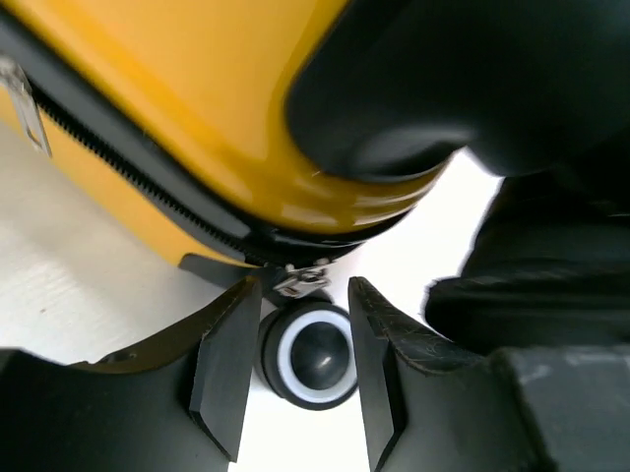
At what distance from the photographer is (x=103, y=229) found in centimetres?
21.1

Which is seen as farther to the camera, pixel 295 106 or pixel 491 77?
pixel 295 106

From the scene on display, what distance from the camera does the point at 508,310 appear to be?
0.220 ft

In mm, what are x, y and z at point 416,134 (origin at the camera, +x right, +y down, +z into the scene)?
(21, -22, 80)

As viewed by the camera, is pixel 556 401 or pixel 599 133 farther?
pixel 599 133

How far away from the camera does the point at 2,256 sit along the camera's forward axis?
0.614 feet

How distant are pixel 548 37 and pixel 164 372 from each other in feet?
0.250

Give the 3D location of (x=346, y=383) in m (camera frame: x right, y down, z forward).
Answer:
(0.015, 0.075, 0.204)

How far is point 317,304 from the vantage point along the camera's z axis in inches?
8.33

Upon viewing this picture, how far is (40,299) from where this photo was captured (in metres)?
0.189

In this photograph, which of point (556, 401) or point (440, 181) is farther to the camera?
point (440, 181)

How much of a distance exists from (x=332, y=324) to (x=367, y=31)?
166mm

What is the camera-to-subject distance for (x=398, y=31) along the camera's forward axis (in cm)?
6.2

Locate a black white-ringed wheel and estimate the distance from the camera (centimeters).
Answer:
(310, 356), 20.2 centimeters

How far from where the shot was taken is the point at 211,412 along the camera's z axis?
82 millimetres

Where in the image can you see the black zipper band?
[118, 162]

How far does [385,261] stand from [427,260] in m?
0.043

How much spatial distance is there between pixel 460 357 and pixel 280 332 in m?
0.141

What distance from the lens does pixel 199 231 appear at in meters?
0.133
